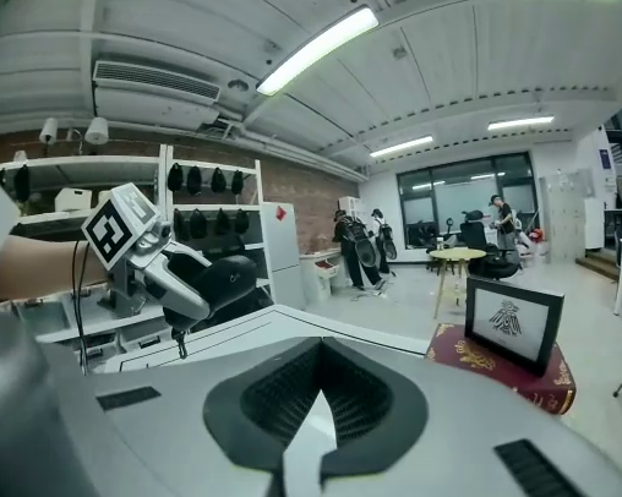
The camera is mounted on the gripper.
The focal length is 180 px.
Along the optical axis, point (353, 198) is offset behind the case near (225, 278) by 13.4 feet.
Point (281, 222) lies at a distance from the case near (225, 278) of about 7.0 feet.
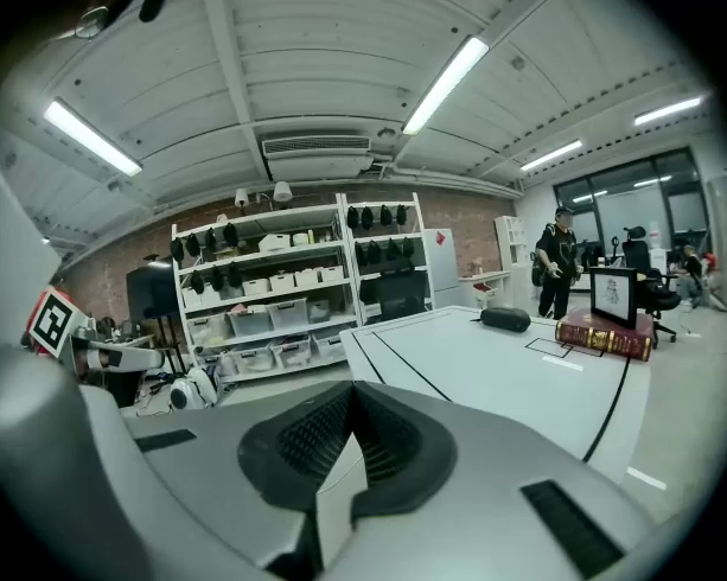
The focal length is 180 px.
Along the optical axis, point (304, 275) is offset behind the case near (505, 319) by 4.8 feet.
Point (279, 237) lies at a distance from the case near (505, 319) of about 6.3 feet.
